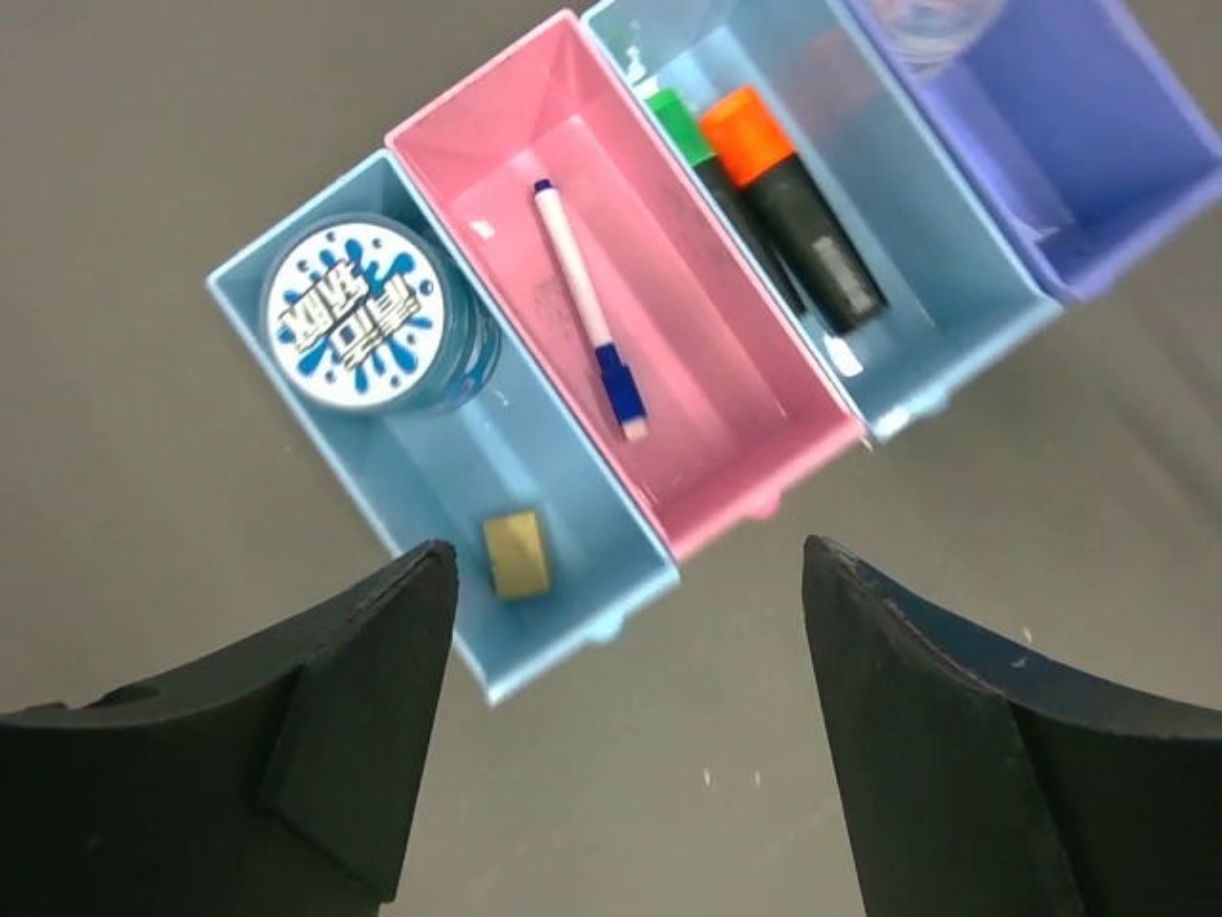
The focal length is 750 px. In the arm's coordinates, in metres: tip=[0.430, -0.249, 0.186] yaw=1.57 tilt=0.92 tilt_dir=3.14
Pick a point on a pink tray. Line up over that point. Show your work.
Pink tray: at (745, 411)
Where the gripper would land: (628, 525)
Error right in the image ≈ 0.048 m
Error up in the image ≈ 0.047 m
Image right, in the arm's axes = (cos(yaw), sin(yaw)) = (cos(1.57), sin(1.57)) = (0.001, 1.000)
Image up, in the arm's axes = (-sin(yaw), cos(yaw)) = (-1.000, 0.001)
Move = error right * image right + error up * image up = 0.048 * (0.001, 1.000) + 0.047 * (-1.000, 0.001) = (-0.047, 0.048) m
Target = tip + move = (0.430, -0.249) + (-0.047, 0.048) = (0.383, -0.201) m
Distance to move = sqrt((-0.047)^2 + 0.048^2) = 0.067 m
Already lined up (within 0.02 m)? 0.067 >= 0.02, so no
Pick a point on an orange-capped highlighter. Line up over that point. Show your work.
Orange-capped highlighter: at (757, 153)
Where the gripper would land: (628, 525)
Error right in the image ≈ 0.051 m
Error up in the image ≈ 0.147 m
Image right, in the arm's axes = (cos(yaw), sin(yaw)) = (cos(1.57), sin(1.57)) = (0.001, 1.000)
Image up, in the arm's axes = (-sin(yaw), cos(yaw)) = (-1.000, 0.001)
Move = error right * image right + error up * image up = 0.051 * (0.001, 1.000) + 0.147 * (-1.000, 0.001) = (-0.147, 0.051) m
Target = tip + move = (0.430, -0.249) + (-0.147, 0.051) = (0.283, -0.198) m
Distance to move = sqrt((-0.147)^2 + 0.051^2) = 0.156 m
Already lined up (within 0.02 m)? 0.156 >= 0.02, so no
